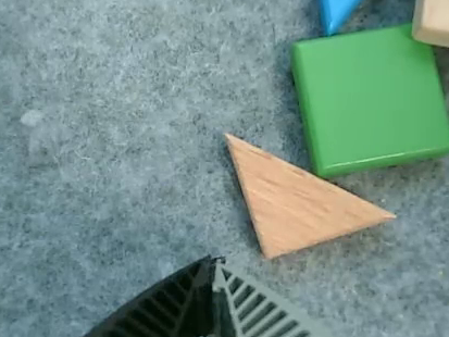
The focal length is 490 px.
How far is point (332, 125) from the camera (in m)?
0.126
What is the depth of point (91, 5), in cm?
14.1
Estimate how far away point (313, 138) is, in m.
0.126
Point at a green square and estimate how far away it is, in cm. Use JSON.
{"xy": [371, 94], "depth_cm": 12.6}
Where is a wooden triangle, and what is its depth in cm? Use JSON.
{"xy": [298, 210], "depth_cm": 12.6}
